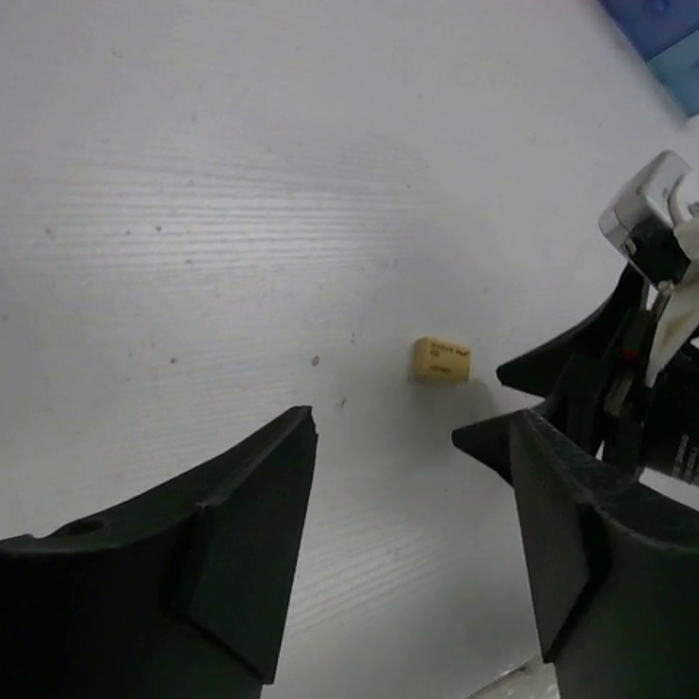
Centering the tool tip on the yellow eraser calls for a sideways translation of 0.010 m to the right.
The fingertips would draw even with the yellow eraser after a forward move of 0.127 m.
